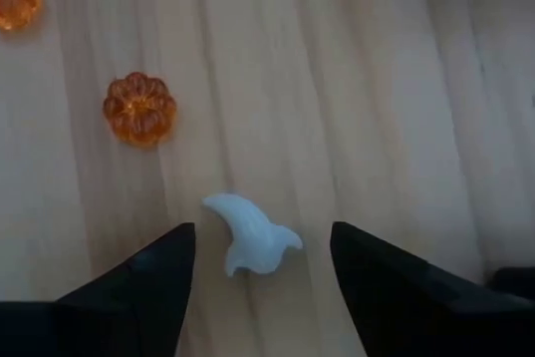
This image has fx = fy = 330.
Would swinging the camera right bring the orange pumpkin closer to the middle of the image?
no

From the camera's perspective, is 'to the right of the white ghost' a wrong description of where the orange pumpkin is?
yes

